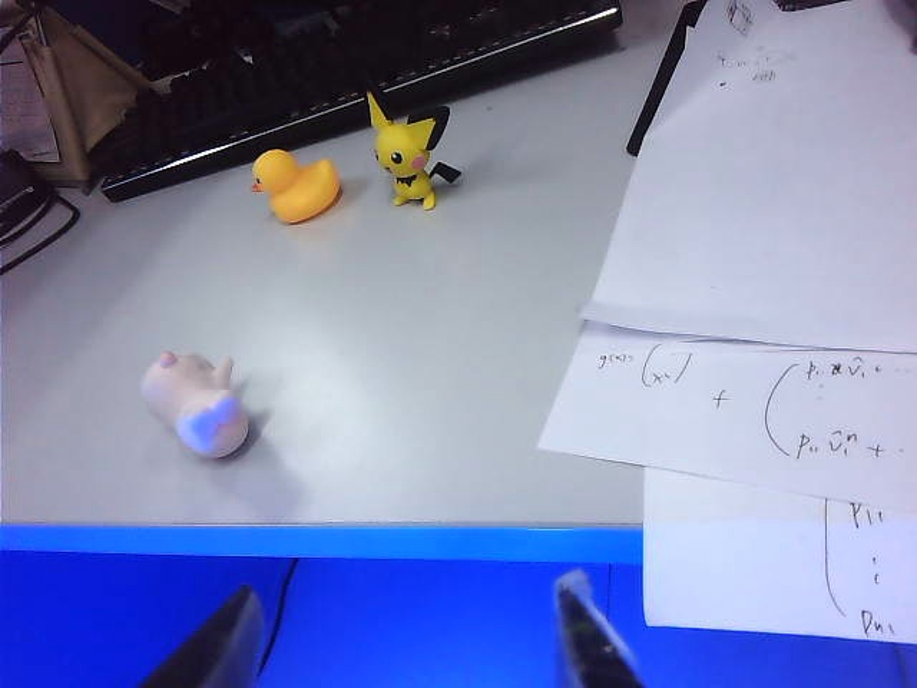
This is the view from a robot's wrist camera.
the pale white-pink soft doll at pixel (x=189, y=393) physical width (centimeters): 5.4
